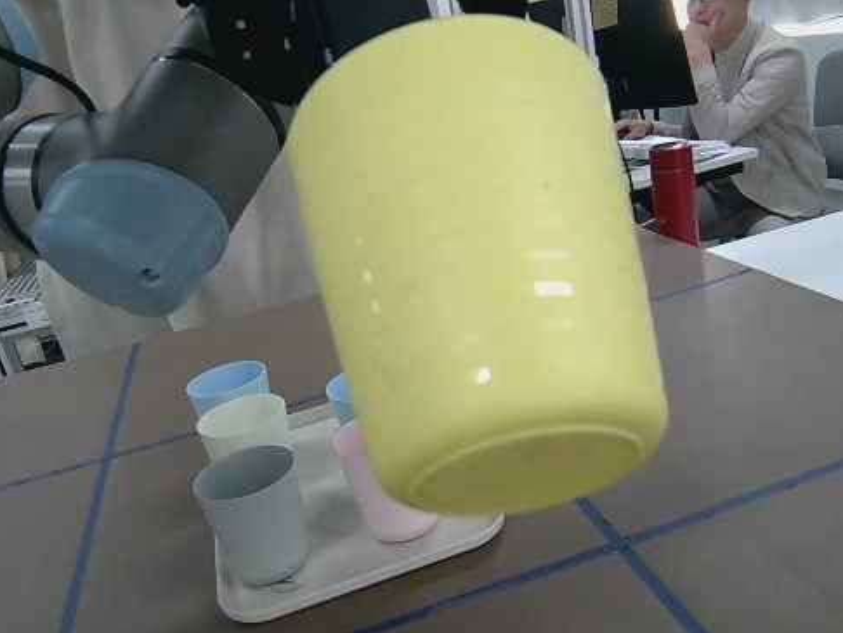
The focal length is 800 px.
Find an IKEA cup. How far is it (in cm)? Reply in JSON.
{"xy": [455, 148], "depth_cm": 16.3}
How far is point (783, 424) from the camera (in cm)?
67.1
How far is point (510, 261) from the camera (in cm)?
15.7
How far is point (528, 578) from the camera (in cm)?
55.2
